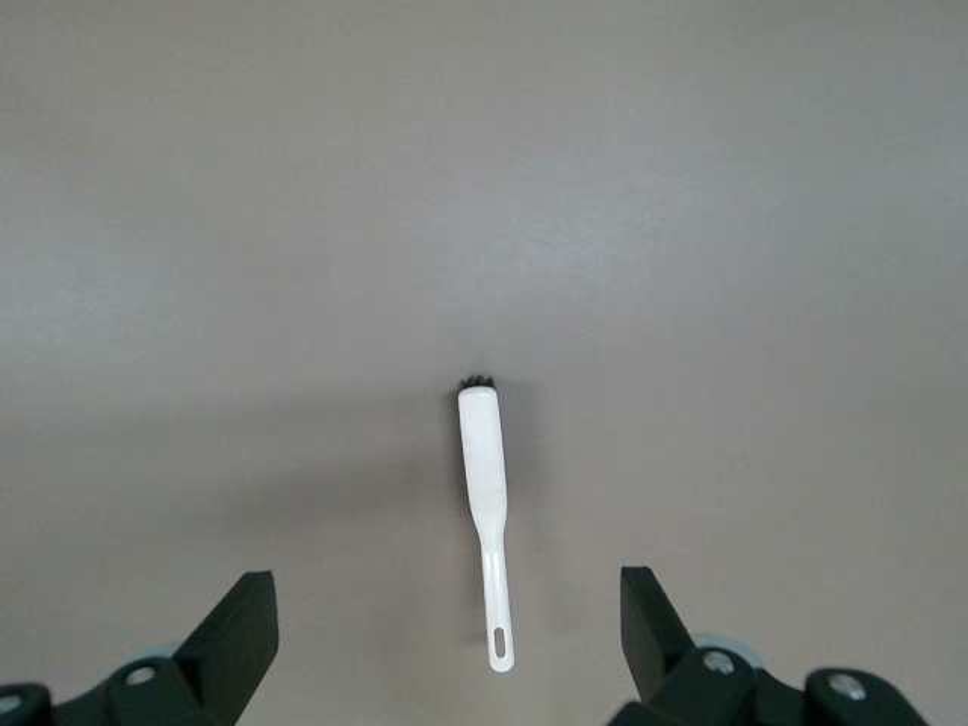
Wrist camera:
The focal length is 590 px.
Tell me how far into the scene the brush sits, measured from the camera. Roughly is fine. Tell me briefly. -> 23 inches from the camera.
